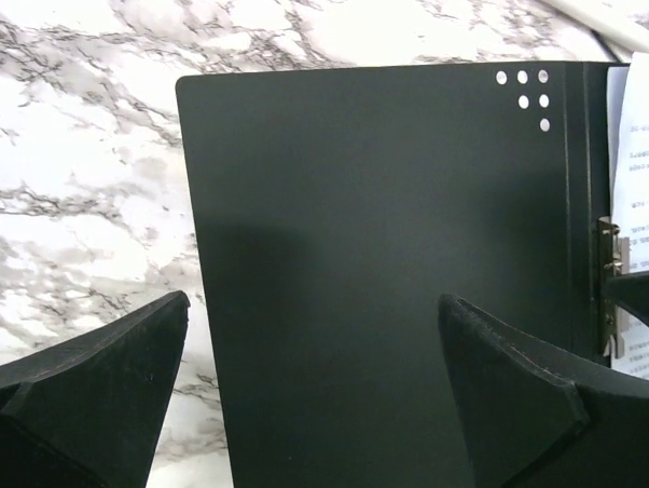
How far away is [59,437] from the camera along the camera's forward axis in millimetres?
79

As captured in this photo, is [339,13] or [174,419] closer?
[174,419]

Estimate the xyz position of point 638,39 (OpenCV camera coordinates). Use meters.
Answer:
(0.388, -0.252, 0.513)

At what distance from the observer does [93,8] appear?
0.386m

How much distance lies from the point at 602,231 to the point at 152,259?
1.144 ft

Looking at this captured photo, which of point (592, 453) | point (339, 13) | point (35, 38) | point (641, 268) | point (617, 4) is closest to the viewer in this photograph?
point (592, 453)

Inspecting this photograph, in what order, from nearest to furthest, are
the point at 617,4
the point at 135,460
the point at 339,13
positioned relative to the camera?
the point at 135,460 < the point at 339,13 < the point at 617,4

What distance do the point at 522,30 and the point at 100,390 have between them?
0.573 metres

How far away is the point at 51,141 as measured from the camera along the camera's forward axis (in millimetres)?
357

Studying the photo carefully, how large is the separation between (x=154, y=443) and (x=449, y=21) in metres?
0.509

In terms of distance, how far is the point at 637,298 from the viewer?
0.265 meters

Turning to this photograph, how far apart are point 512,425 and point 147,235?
33.7 cm

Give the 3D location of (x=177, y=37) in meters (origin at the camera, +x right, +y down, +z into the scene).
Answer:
(-0.139, -0.194, 0.399)

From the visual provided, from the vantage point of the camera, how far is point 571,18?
0.520 meters

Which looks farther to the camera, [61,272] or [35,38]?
[35,38]

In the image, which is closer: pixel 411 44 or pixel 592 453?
pixel 592 453

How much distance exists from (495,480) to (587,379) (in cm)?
4.1

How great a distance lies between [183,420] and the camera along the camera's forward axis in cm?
34.3

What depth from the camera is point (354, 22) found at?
1.467 ft

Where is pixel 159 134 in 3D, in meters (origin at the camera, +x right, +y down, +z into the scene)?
(-0.148, -0.098, 0.379)

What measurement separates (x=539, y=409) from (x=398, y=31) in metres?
0.463

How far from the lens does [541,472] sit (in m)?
0.076

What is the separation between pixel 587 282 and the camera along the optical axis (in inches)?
11.60
